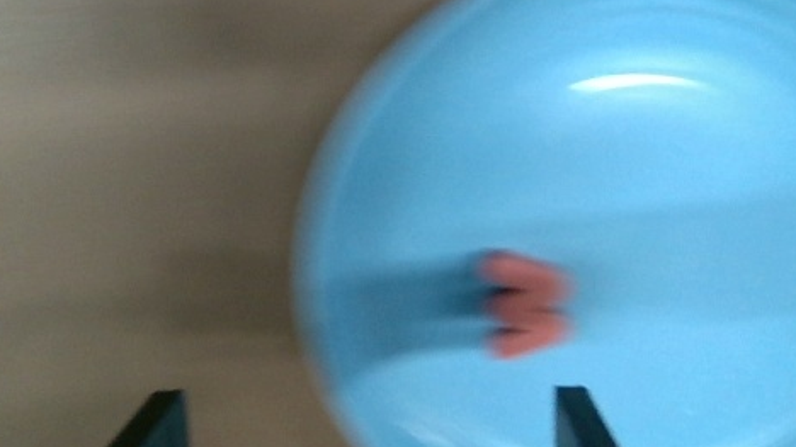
**Tell me whether the small red letter located at column 524, row 303 is above or below the gripper axis in the wrist view, and how far. A rough figure will do.**
1 cm up.

**The small red letter located at column 524, row 303 right of the gripper?**
Yes.

**How far ahead along the tool axis is the small red letter located at column 524, row 303 from the TCP? A rough figure will do.**
About 4 cm.

